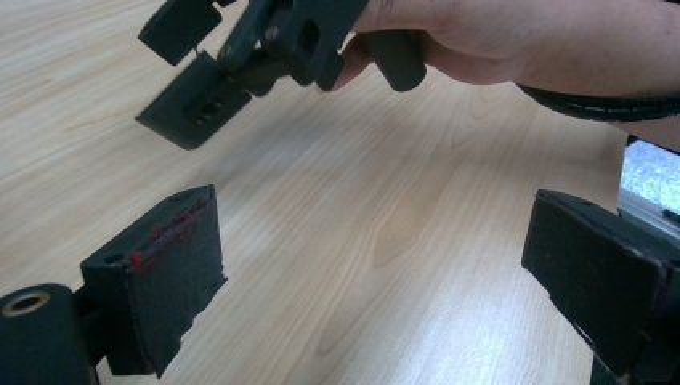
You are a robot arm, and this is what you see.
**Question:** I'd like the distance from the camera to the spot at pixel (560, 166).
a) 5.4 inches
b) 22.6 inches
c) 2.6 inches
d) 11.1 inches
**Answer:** d)

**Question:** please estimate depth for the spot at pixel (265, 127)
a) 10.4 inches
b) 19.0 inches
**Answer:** a)

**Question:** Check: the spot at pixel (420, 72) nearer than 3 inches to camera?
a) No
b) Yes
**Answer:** a)

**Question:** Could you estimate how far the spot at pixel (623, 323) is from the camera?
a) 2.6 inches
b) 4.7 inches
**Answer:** a)

